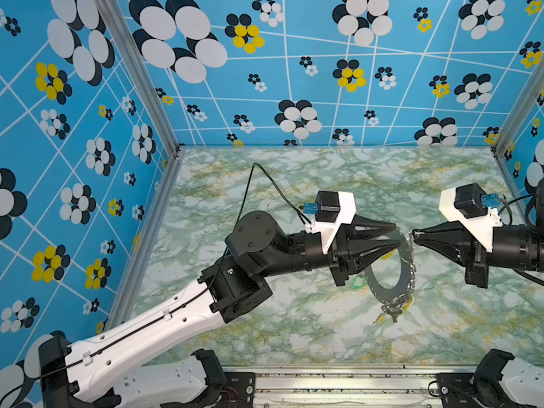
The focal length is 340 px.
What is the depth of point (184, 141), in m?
1.26
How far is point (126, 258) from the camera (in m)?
0.99
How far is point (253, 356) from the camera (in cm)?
80.0
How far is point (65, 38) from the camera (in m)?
0.76
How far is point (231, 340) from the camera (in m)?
0.82
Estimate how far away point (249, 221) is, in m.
0.44
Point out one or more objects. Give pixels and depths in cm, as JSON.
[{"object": "aluminium base rail", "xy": [325, 406], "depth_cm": 73.5}]
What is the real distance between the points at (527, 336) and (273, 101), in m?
0.95
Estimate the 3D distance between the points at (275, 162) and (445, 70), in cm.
62.0
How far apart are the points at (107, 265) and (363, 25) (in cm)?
93.9
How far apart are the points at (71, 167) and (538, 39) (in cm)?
123.1
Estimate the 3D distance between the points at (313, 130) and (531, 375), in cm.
89.0
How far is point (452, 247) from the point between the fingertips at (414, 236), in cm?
6.4
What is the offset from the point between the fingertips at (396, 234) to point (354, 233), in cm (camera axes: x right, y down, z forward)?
-5.6, 0.3, 3.2
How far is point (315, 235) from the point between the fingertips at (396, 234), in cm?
11.9
